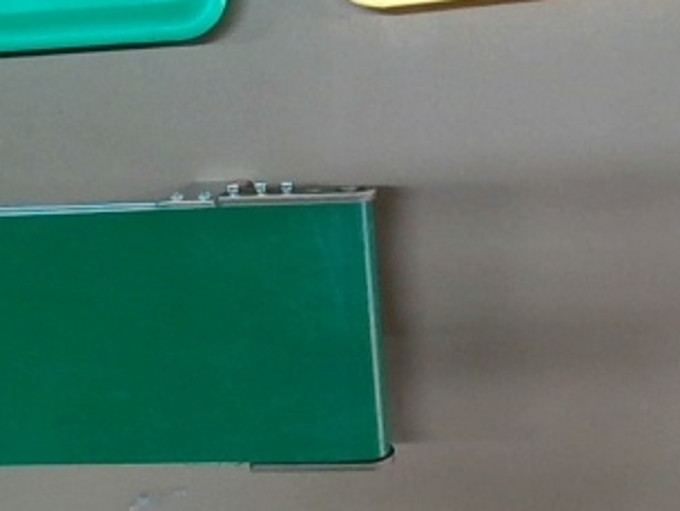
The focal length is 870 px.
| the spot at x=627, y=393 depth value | 522 millimetres |
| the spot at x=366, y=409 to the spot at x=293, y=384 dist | 43 millimetres |
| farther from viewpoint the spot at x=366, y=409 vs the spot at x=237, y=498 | the spot at x=237, y=498 |
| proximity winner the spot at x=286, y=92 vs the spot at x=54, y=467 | the spot at x=286, y=92 |
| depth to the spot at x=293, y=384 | 491 millimetres |
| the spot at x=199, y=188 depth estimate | 544 millimetres |
